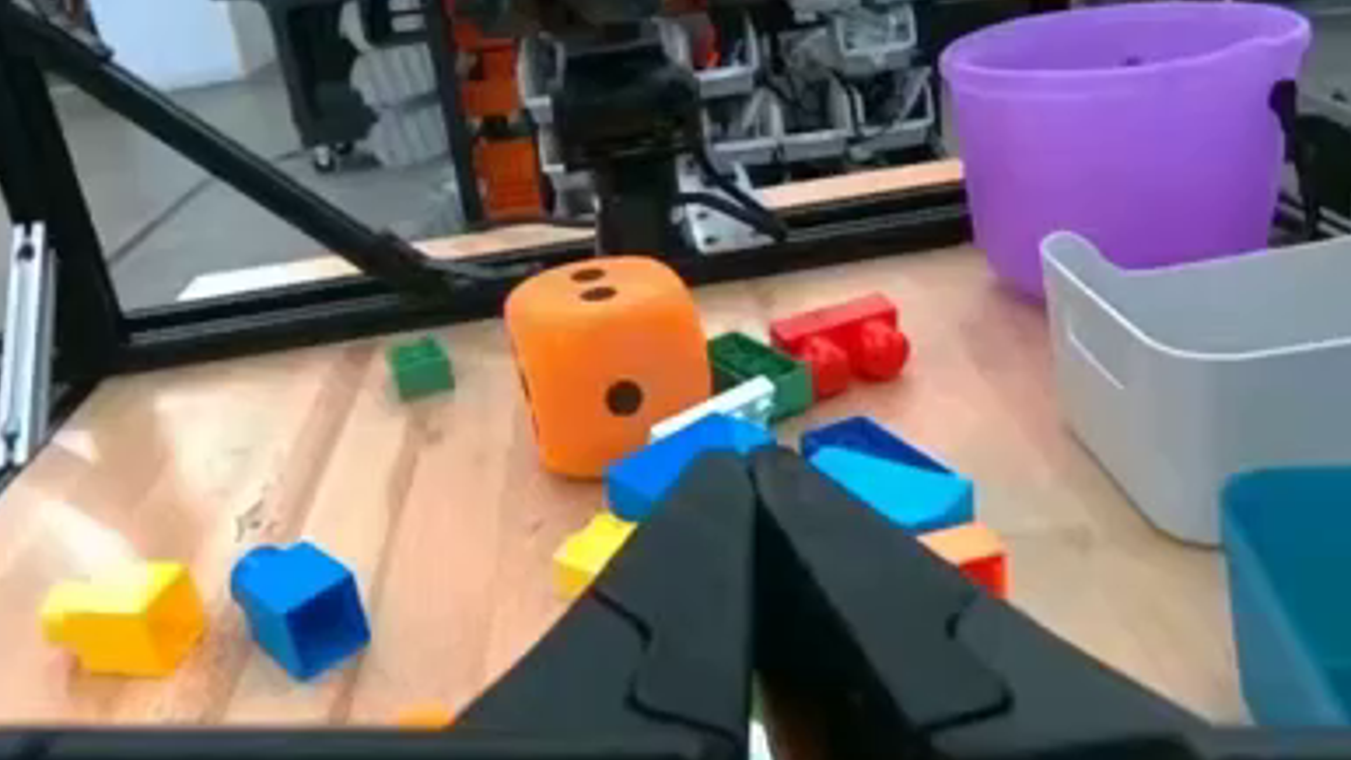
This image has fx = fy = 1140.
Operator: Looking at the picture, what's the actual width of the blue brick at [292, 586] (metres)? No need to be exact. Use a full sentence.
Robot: The span of the blue brick at [292, 586] from edge to edge is 0.04 m.
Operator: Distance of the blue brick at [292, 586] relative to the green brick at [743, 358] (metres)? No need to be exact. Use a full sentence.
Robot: The distance separating the green brick at [743, 358] and the blue brick at [292, 586] is roughly 0.24 m.
